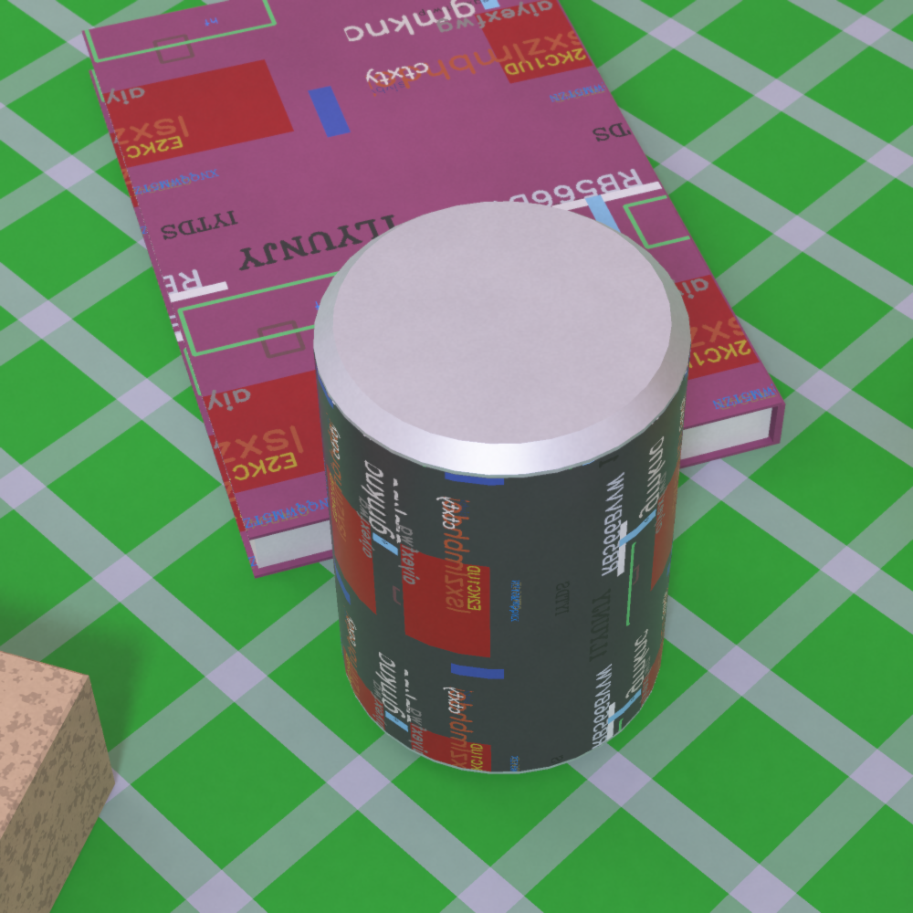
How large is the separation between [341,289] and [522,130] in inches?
7.34

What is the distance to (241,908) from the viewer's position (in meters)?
0.472

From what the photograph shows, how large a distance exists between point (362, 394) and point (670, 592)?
0.133 meters

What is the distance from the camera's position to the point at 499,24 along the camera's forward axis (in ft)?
2.101

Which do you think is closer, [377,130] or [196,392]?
[196,392]

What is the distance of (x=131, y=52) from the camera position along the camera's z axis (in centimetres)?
63.5

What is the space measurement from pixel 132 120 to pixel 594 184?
0.130 meters

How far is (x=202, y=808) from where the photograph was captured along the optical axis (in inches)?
19.22

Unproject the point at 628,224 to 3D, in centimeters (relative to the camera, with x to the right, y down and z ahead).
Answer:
(4.5, -6.1, 58.5)

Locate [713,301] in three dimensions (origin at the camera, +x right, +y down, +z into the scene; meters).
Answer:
(0.066, -0.040, 0.566)

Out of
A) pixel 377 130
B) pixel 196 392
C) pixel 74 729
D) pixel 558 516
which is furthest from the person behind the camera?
pixel 377 130

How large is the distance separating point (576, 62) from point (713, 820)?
24.1 centimetres

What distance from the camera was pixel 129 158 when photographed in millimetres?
605

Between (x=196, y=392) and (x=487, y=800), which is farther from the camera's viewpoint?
(x=196, y=392)

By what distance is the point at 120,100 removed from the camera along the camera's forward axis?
2.037 ft

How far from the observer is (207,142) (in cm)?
60.9

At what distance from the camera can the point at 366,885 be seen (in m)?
0.475

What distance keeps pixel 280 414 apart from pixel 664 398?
0.147m

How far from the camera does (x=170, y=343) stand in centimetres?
58.1

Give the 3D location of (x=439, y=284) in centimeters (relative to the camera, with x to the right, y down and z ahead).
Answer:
(-0.3, -3.4, 43.8)

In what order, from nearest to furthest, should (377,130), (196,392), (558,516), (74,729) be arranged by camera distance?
(558,516)
(74,729)
(196,392)
(377,130)

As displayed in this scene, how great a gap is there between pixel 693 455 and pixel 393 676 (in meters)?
0.115
